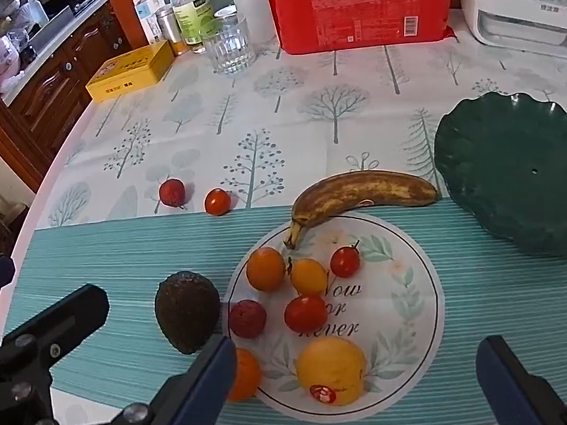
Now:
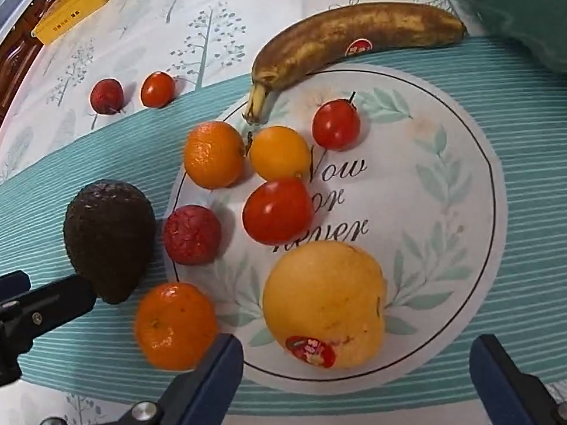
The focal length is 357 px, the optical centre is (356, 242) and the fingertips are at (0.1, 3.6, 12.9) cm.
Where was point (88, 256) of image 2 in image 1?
[177, 322]
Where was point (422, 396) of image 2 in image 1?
out of view
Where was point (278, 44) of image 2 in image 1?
[312, 196]
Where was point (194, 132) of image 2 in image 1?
[254, 253]
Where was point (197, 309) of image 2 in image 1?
[249, 365]
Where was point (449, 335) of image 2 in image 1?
[400, 395]
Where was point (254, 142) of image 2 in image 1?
[294, 267]
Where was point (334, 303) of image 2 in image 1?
[337, 369]
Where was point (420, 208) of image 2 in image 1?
[390, 319]
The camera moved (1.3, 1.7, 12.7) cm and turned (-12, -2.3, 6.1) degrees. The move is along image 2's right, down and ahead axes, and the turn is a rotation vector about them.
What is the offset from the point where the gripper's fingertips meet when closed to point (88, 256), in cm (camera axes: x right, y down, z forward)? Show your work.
Same point in image 1: (177, 322)
Lens distortion: too large to triangulate
Depth by eye ~ 15.4 cm
Right of the camera ~ -14.6 cm
Down from the camera ~ 0.8 cm
From the fingertips = (right, down, depth) - fingertips = (-14.6, 0.8, 15.4) - (0.1, 3.6, 12.9) = (-14.7, -2.8, 2.5) cm
Would the fingertips close on that exact spot? no
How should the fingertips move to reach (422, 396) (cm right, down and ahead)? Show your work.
Same point in image 1: out of view, so can't triangulate
Depth by eye ~ 15.6 cm
Right of the camera ~ 3.1 cm
Down from the camera ~ 7.3 cm
From the fingertips = (right, down, depth) - fingertips = (3.1, 7.3, 15.6) - (0.1, 3.6, 12.9) = (3.0, 3.7, 2.7) cm
Would the fingertips close on that exact spot? no
